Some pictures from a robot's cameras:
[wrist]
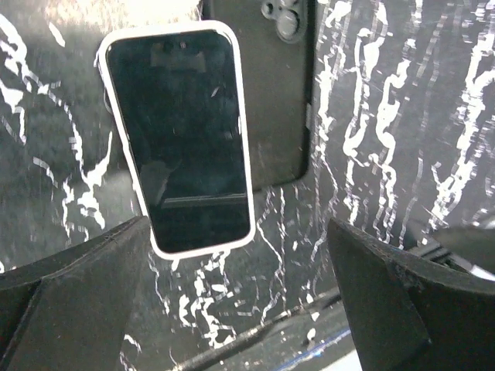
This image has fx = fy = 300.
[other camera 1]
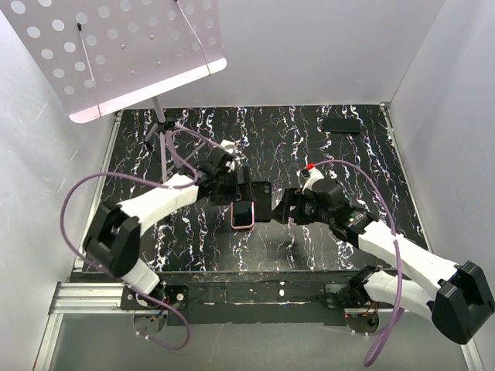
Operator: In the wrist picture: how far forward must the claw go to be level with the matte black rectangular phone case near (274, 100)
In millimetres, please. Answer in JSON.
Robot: {"value_mm": 107}
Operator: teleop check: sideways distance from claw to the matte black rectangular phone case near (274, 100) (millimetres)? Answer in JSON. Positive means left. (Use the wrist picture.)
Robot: {"left_mm": -25}
